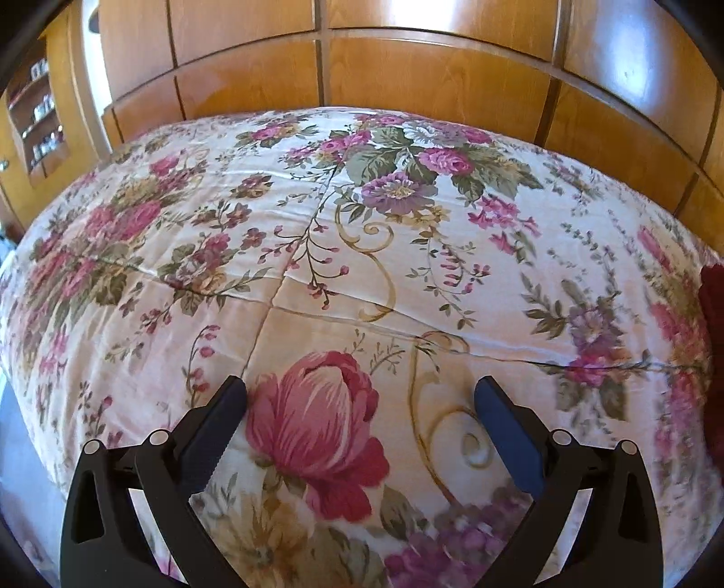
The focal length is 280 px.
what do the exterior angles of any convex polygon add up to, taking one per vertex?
They always add up to 360 degrees.

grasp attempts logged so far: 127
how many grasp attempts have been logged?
127 grasp attempts

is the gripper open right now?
Yes, it's open.

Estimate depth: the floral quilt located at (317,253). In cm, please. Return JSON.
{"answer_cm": 16.2}

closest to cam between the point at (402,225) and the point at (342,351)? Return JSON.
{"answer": "point at (342,351)"}

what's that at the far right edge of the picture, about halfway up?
It's a dark red, fabric-looking item that's only partly in view.

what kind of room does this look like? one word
Bedroom

